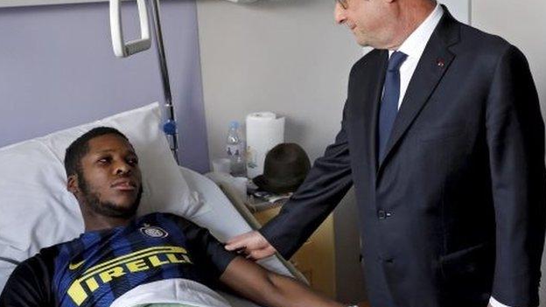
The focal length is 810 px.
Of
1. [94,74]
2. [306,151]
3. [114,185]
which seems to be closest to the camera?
[114,185]

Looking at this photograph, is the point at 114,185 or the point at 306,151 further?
the point at 306,151

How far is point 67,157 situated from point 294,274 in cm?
73

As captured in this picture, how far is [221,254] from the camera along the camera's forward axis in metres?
2.19

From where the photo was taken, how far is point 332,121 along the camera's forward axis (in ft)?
10.9

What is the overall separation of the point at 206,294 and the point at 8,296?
47cm

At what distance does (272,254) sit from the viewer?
222 cm

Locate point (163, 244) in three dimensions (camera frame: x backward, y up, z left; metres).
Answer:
(-2.14, -0.24, 0.29)

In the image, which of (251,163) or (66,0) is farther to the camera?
(251,163)

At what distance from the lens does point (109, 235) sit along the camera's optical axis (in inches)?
84.0

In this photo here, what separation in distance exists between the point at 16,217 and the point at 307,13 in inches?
56.0

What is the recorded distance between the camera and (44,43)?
2570 mm

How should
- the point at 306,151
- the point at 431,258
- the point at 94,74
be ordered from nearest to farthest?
the point at 431,258
the point at 94,74
the point at 306,151

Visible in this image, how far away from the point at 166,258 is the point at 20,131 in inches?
32.0

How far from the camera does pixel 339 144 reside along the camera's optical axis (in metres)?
2.07

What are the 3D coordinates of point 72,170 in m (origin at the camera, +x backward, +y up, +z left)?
(-2.30, -0.05, 0.57)

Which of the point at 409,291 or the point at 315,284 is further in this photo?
the point at 315,284

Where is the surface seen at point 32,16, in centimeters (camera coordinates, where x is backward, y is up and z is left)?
(-253, 42, 74)

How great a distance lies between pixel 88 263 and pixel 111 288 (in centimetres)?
12

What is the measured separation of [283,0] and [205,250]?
3.96ft

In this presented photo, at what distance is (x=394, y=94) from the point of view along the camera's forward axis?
187 cm

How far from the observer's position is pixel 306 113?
324 centimetres

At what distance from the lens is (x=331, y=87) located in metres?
3.28
